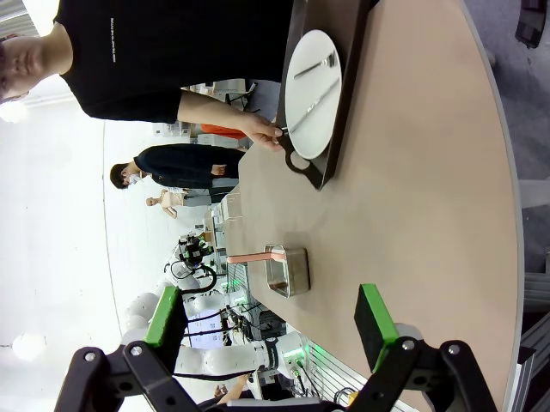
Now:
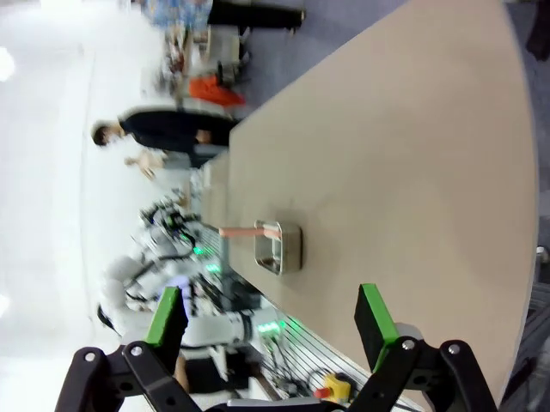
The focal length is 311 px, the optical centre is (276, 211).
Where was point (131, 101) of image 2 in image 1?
[146, 142]
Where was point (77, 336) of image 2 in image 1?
hidden
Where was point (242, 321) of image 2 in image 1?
[266, 348]
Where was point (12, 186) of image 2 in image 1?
[36, 234]
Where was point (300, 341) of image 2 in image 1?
[325, 363]
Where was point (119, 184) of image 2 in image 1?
[143, 224]
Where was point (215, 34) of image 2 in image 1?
hidden
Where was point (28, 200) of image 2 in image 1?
[54, 246]
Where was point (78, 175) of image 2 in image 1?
[101, 219]
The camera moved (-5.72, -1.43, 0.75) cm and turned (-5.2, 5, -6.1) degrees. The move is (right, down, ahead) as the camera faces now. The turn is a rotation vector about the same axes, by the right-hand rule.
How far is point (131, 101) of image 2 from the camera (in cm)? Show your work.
Same point in image 1: (146, 142)
Lens distortion: too large to triangulate
Depth ≈ 397.3 cm
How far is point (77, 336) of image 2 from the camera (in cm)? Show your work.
Same point in image 1: hidden, so can't triangulate
Depth ≈ 363.8 cm
